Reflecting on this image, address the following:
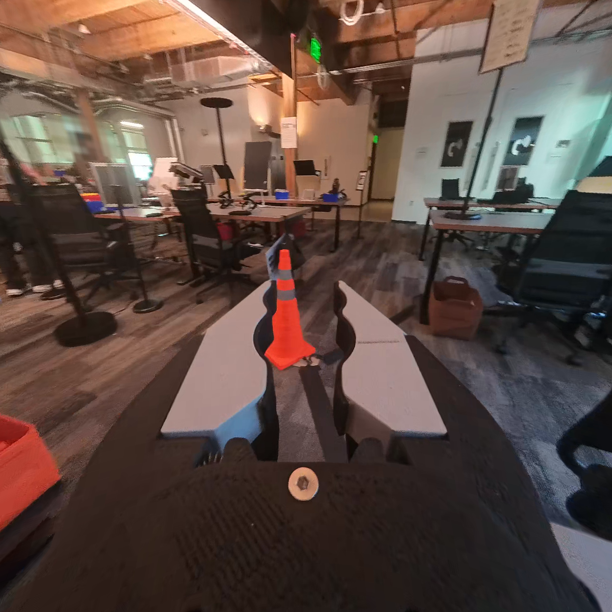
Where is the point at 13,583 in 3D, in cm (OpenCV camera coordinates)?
(-88.4, 84.1, 77.7)

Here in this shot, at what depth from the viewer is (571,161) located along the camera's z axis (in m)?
4.741

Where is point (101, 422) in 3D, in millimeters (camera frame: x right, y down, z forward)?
(-1019, 583, 1281)

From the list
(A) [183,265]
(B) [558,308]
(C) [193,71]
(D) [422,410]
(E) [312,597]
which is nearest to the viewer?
(E) [312,597]

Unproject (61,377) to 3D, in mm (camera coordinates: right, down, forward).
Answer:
(-1491, 435, 1569)

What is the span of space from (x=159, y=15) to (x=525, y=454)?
23.472ft

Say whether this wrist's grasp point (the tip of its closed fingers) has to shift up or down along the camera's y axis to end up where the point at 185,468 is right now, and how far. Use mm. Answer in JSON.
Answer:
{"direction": "down", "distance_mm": 49}

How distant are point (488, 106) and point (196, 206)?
5.952 meters

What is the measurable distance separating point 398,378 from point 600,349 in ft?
8.549

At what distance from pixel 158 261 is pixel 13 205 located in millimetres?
1404

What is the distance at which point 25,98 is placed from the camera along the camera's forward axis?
497.2cm

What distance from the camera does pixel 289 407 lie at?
1359 millimetres

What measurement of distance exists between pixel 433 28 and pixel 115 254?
644.1 centimetres

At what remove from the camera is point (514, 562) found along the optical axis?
0.041 meters

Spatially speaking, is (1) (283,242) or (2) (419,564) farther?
(1) (283,242)

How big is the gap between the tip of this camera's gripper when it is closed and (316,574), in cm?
12.6

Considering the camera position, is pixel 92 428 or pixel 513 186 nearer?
pixel 92 428

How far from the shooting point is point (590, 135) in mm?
4517

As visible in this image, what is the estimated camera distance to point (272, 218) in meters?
2.019

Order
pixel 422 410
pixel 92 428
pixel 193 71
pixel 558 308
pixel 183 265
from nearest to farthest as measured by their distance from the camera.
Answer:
pixel 422 410 < pixel 92 428 < pixel 558 308 < pixel 183 265 < pixel 193 71

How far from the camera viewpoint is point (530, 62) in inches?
172.81

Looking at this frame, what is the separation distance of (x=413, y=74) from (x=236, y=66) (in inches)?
131.07

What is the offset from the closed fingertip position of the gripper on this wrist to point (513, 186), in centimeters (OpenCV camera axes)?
(285.2, -162.8, 337.8)

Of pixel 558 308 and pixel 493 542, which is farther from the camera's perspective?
pixel 558 308

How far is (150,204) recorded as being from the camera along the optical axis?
10.932ft

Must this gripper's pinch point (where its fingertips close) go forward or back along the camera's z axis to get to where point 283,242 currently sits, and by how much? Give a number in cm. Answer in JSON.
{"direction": "forward", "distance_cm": 192.6}

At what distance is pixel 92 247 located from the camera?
2.206m
